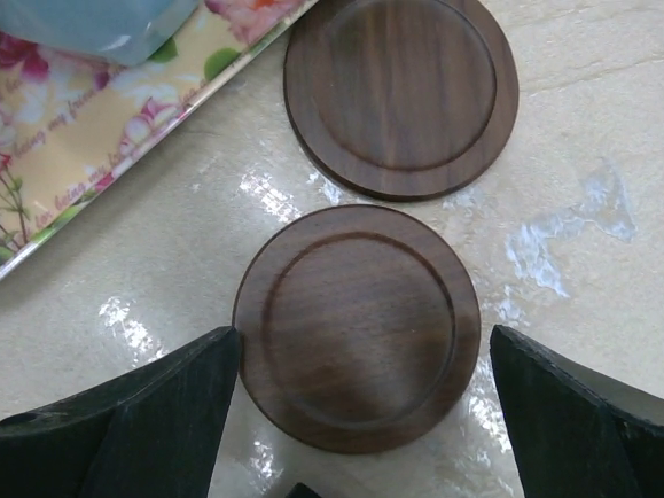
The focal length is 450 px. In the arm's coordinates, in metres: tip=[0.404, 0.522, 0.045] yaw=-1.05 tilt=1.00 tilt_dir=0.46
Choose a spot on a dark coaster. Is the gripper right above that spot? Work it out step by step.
Dark coaster: at (357, 320)
Where the gripper would land: (361, 336)
Error right in the image ≈ -0.001 m
Error up in the image ≈ 0.006 m
Image right, in the arm's axes = (cos(yaw), sin(yaw)) = (cos(-1.05), sin(-1.05)) = (0.498, -0.867)
Image up, in the arm's axes = (-sin(yaw), cos(yaw)) = (0.867, 0.498)
Move = error right × image right + error up × image up = -0.001 × (0.498, -0.867) + 0.006 × (0.867, 0.498) = (0.005, 0.004) m
Goal = tip + move = (0.404, 0.522) + (0.005, 0.004) = (0.409, 0.526) m
Length of the move = √(0.005² + 0.004²) = 0.006 m
Lined up (within 0.02 m)? 0.006 < 0.02, so yes
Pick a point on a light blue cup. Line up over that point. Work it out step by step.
Light blue cup: at (120, 31)
Where the gripper would land: (361, 336)
Error right in the image ≈ -0.077 m
Error up in the image ≈ 0.095 m
Image right, in the arm's axes = (cos(yaw), sin(yaw)) = (cos(-1.05), sin(-1.05)) = (0.498, -0.867)
Image up, in the arm's axes = (-sin(yaw), cos(yaw)) = (0.867, 0.498)
Move = error right × image right + error up × image up = -0.077 × (0.498, -0.867) + 0.095 × (0.867, 0.498) = (0.044, 0.114) m
Goal = tip + move = (0.404, 0.522) + (0.044, 0.114) = (0.448, 0.636) m
Length of the move = √(0.044² + 0.114²) = 0.122 m
Lined up before moving (within 0.02 m)? 0.122 ≥ 0.02, so no
